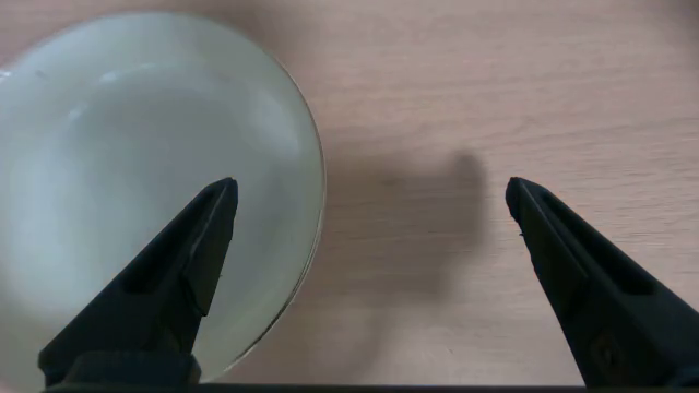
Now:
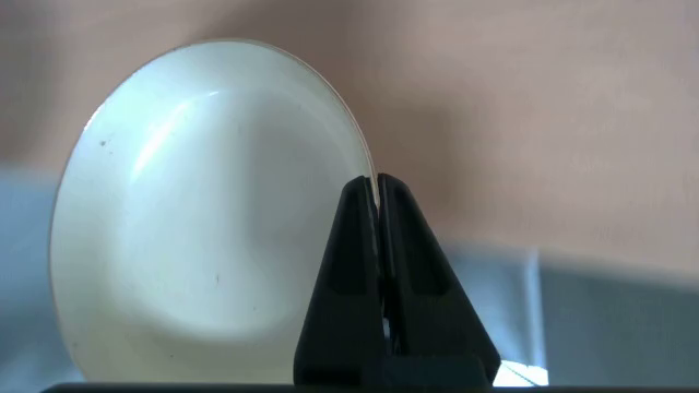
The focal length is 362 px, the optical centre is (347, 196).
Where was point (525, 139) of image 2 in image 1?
[457, 286]
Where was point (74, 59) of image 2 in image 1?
out of view
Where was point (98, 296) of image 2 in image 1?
out of view
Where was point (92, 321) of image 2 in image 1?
out of view
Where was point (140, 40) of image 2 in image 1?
out of view
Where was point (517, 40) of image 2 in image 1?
[426, 171]
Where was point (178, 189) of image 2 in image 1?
out of view
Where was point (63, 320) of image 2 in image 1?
out of view
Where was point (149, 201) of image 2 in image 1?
out of view
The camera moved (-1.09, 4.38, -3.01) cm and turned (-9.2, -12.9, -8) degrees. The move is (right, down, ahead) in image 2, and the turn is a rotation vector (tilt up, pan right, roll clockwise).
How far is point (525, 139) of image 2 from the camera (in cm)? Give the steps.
In image 1: (457, 286)
Lens distortion: small
Without the rotation = (457, 286) rotated by (9.2, 12.9, 8) degrees = (538, 253)
Disparity in y = 253 − 139 = 114 px
Pixels from centre = 253 − 196 = 57 px
Depth = (focal length × move down − pixels from centre × move ahead) ÷ disparity = (362 × 4.38 − 57 × (-3.01)) ÷ 114 = (1585.56 − (-171.57)) ÷ 114 = 1757.13 ÷ 114 = 15.4 cm
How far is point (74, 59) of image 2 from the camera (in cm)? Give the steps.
In image 1: out of view, so can't triangulate
Depth by eye ≈ 22.7 cm
